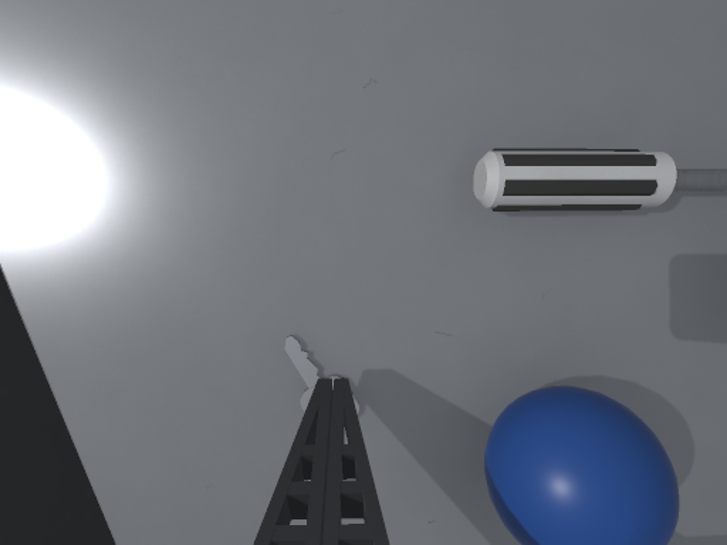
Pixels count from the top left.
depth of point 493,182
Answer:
The camera is separated from point 493,182 by 13.7 centimetres.
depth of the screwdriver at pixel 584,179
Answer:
The camera is separated from the screwdriver at pixel 584,179 by 13.8 centimetres.
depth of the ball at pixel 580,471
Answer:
The camera is separated from the ball at pixel 580,471 by 11.6 centimetres.
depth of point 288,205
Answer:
The camera is separated from point 288,205 by 15.1 centimetres.
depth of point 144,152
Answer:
The camera is separated from point 144,152 by 14.5 centimetres.
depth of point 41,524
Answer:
The camera is separated from point 41,524 by 41.2 centimetres.
